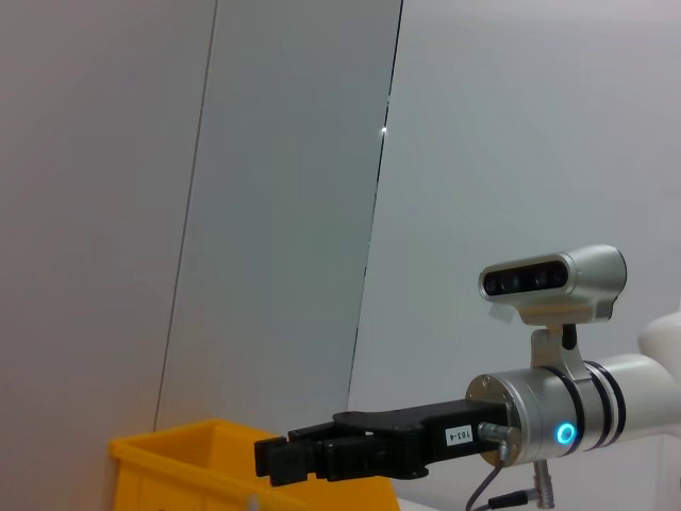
At what distance from the camera does pixel (310, 181) appear in centimetres? Reply in plain English.
Answer: About 76.4 cm from the camera.
Do you think pixel (108, 392) or pixel (463, 146) is closer to the camera? Reply in plain English.
Answer: Closer: pixel (108, 392)
Check if pixel (636, 468) is closer to camera than pixel (407, 278).
Answer: yes
How far is pixel (229, 400) from me, looking through this camera in centimetres? Reply in plain English.
Answer: Approximately 66.7 cm.
